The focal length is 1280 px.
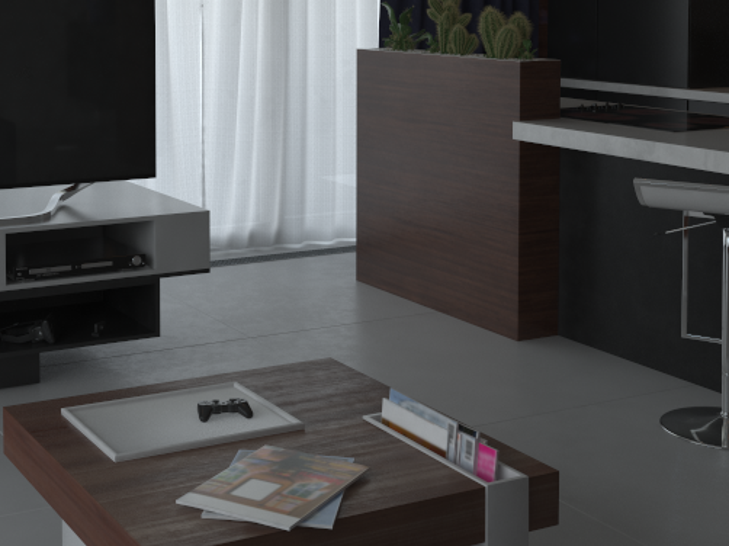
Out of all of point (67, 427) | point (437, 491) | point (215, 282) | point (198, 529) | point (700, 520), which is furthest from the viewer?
point (215, 282)

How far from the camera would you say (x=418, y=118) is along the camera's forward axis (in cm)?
492

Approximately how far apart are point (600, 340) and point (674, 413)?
660 mm

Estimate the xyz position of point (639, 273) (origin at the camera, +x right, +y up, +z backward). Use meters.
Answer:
(0.88, 0.01, -4.31)

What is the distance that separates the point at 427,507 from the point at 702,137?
2.08 metres

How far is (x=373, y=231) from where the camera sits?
17.3ft

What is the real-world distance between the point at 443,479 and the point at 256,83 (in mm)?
3700

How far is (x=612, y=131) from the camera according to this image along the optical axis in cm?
414

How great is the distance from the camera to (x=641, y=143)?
393cm

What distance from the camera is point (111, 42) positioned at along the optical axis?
403cm

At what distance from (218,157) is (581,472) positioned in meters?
2.84

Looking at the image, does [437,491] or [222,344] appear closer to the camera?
[437,491]

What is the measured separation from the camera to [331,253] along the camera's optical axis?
5.94m

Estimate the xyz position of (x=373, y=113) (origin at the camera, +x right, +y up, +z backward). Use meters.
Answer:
(0.04, 0.64, -5.18)

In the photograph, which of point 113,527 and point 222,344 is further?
point 222,344

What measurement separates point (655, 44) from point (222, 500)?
4252 millimetres

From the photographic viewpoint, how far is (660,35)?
5904 millimetres

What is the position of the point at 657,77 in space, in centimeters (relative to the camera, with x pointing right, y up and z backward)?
(133, 89, -596)

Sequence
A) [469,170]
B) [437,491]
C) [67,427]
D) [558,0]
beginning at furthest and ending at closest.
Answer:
[558,0]
[469,170]
[67,427]
[437,491]

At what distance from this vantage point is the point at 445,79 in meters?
4.75

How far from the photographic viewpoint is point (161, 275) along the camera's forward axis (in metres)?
4.06

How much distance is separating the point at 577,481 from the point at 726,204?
798 millimetres

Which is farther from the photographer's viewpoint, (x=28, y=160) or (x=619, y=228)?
(x=619, y=228)
